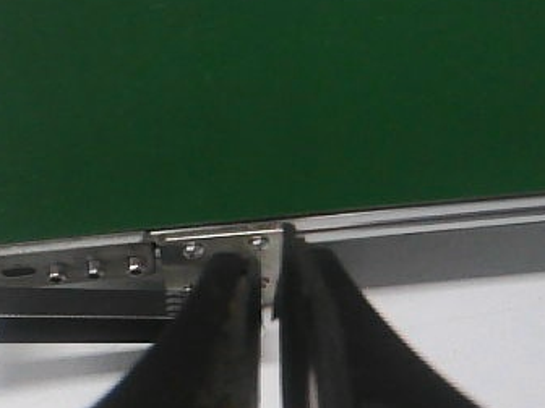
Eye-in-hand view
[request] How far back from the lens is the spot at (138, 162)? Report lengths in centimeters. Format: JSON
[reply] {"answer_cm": 31}
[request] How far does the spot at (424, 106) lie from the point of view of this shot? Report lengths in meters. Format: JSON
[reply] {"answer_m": 0.33}
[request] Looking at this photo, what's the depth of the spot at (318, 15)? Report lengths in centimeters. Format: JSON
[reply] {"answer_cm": 35}
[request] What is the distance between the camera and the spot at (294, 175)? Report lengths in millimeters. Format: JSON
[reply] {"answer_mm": 308}
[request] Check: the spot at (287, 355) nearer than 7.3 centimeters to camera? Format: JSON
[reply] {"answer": false}
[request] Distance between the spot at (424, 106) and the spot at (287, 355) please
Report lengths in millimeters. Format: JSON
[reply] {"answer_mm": 219}
